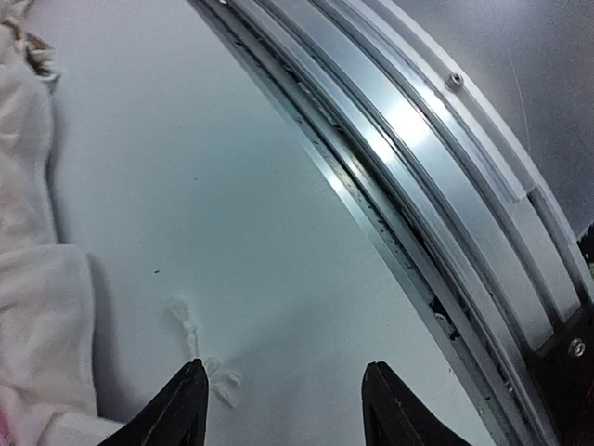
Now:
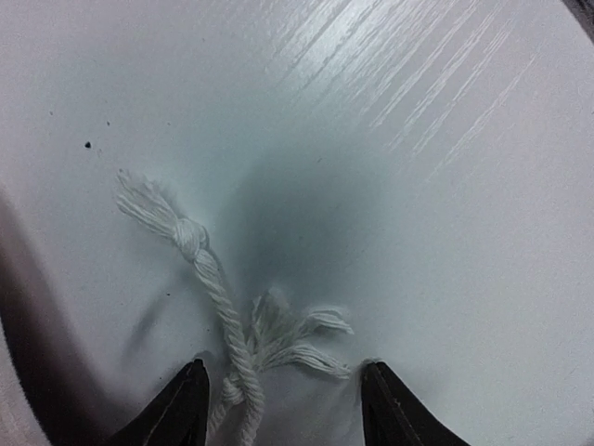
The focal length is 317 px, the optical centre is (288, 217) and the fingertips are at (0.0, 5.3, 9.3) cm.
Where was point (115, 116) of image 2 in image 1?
[173, 263]
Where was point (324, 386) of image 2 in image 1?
[224, 407]
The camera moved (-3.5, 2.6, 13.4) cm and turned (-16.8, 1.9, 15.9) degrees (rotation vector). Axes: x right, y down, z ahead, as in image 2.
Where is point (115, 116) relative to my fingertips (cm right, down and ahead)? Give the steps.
Same point in image 1: (173, 263)
Lens distortion: too large to triangulate
Depth: about 8.1 cm
Right of the camera: about -5.1 cm
Down from the camera: about -3.0 cm
Offset = (right, down, depth) - fingertips = (-5.1, -3.0, 8.1) - (0.0, 5.3, 9.3) = (-5.1, -8.3, -1.2) cm
Would the fingertips close on that exact spot? no
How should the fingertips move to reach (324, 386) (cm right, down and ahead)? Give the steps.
Same point in image 1: (224, 407)
Lens distortion: too large to triangulate
Depth: about 9.9 cm
Right of the camera: about 1.3 cm
Down from the camera: about 5.9 cm
Offset = (right, down, depth) - fingertips = (1.3, 5.9, 9.9) - (0.0, 5.3, 9.3) = (1.3, 0.6, 0.6) cm
Would the fingertips close on that exact spot? yes
